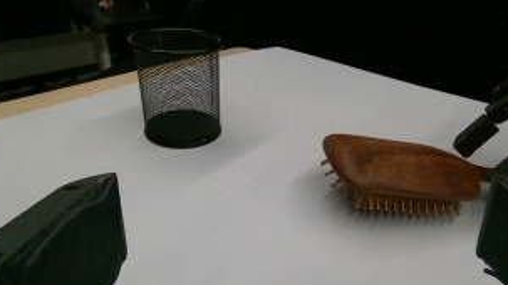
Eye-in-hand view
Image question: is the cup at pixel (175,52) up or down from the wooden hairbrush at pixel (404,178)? up
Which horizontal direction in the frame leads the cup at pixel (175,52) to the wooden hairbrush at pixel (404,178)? right
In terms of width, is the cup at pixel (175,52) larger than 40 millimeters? yes
